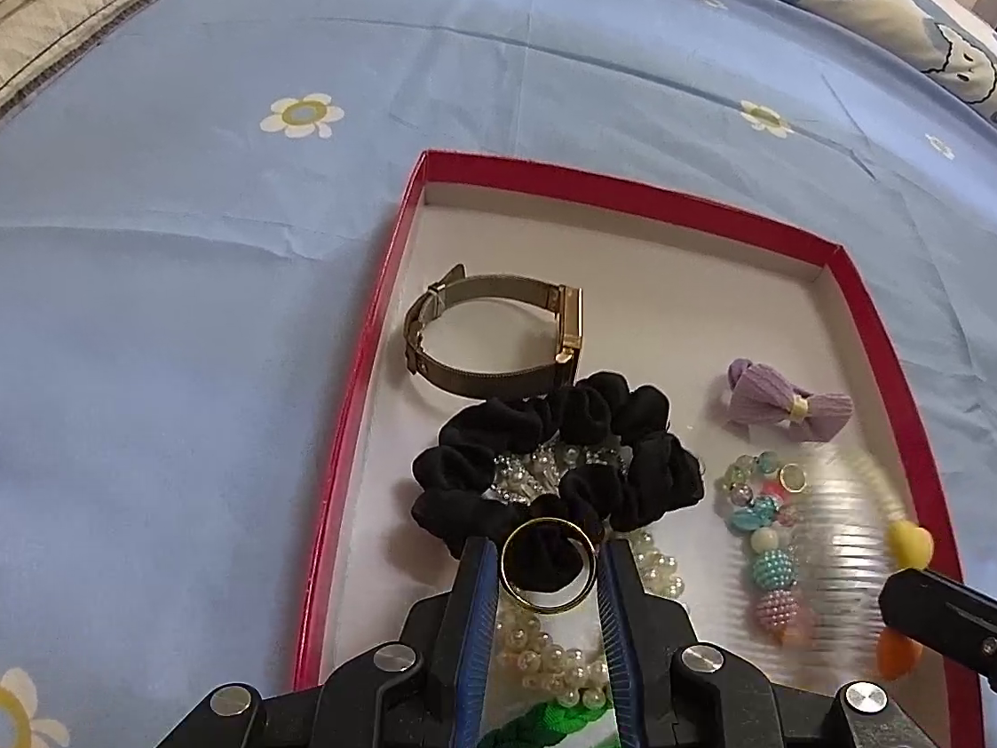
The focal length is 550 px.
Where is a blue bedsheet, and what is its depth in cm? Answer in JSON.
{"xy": [109, 338], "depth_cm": 15.8}
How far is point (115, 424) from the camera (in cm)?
14.4
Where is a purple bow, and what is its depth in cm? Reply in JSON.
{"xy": [760, 394], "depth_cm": 18.9}
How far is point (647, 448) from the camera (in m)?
0.15
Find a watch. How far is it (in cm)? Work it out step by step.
Pixel: (454, 290)
Opposite edges: (405, 319), (579, 354)
Apparent span = sqrt((579 - 405)**2 + (354 - 319)**2) = 177 px
Real span ~ 6.0 cm
Depth = focal length * real span / apparent span = 550 * 6.0 / 177 = 18.6 cm
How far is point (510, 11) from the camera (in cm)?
35.3
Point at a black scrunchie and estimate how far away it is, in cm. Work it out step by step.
Pixel: (597, 410)
Opposite edges: (414, 504), (676, 438)
Apparent span = sqrt((676 - 414)**2 + (504 - 438)**2) = 270 px
Real span ~ 7.7 cm
Depth = focal length * real span / apparent span = 550 * 7.7 / 270 = 15.7 cm
